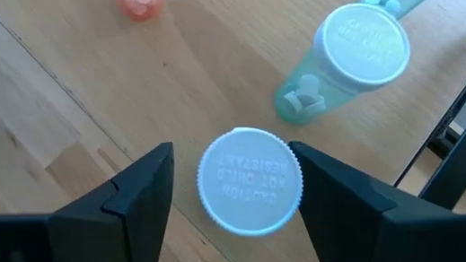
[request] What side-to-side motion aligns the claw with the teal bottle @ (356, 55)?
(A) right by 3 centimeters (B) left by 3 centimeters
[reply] A
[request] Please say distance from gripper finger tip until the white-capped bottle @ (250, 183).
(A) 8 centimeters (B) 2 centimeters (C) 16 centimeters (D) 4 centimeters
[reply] D
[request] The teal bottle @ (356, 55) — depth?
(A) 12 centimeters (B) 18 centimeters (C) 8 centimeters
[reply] C
